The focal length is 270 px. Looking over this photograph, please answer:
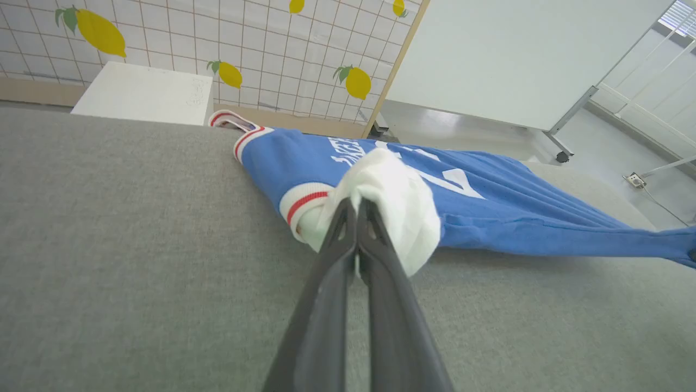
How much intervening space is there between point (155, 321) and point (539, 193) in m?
0.368

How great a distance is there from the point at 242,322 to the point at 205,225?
6.5 centimetres

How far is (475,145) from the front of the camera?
47.19 inches

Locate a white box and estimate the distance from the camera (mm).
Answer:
(144, 92), 547 mm

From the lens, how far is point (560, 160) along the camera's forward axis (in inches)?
54.84

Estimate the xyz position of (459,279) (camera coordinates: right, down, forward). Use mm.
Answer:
(85, 70, 197)

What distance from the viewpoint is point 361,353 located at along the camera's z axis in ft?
0.463

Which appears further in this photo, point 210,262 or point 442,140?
point 442,140

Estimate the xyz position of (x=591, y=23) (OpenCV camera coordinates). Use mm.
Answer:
(965, -636, 986)

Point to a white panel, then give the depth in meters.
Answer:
[516, 49], 1.006 meters

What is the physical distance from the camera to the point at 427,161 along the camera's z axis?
1.018 feet

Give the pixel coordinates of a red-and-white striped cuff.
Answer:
[305, 199]

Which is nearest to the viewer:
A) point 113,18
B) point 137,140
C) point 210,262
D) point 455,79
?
point 210,262

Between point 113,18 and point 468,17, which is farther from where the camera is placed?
point 468,17

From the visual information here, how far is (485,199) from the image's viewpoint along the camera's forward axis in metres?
0.268

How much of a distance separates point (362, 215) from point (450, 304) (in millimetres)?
128

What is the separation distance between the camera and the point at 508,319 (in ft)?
0.610

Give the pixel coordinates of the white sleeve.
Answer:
[396, 201]

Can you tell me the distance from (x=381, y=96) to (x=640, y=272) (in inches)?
26.90

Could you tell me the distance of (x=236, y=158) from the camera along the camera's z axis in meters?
0.216

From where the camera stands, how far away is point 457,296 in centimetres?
18.5
